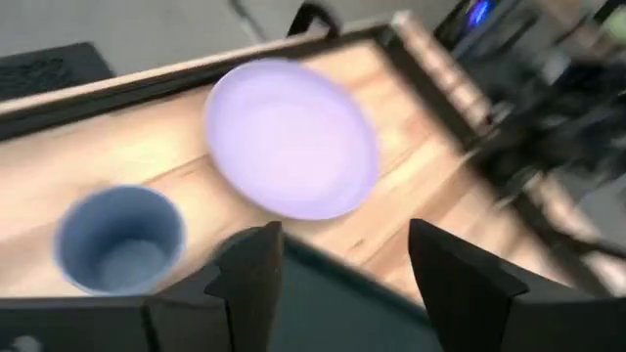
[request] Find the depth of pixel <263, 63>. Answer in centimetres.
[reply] 45.9 centimetres.
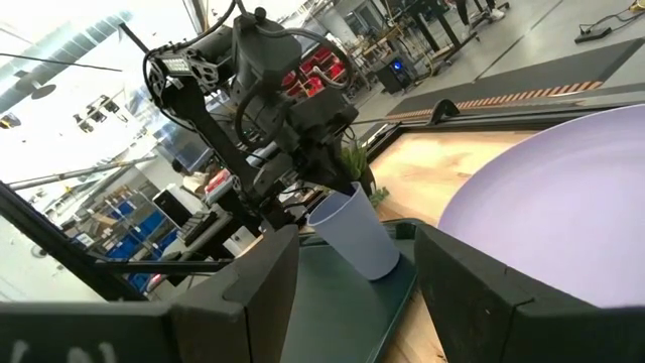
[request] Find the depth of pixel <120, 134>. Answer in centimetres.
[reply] 450.6 centimetres.
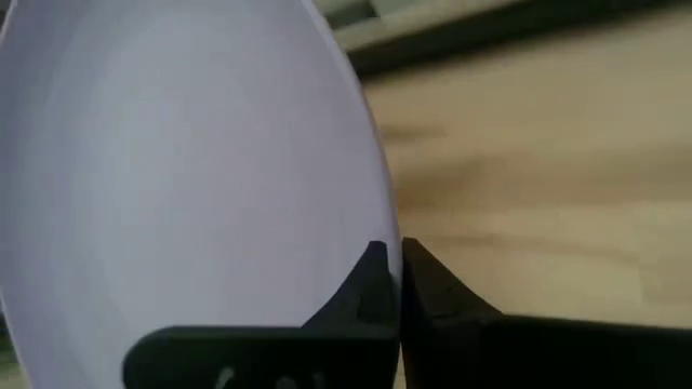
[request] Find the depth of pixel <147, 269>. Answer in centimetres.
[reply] 16.5 centimetres.
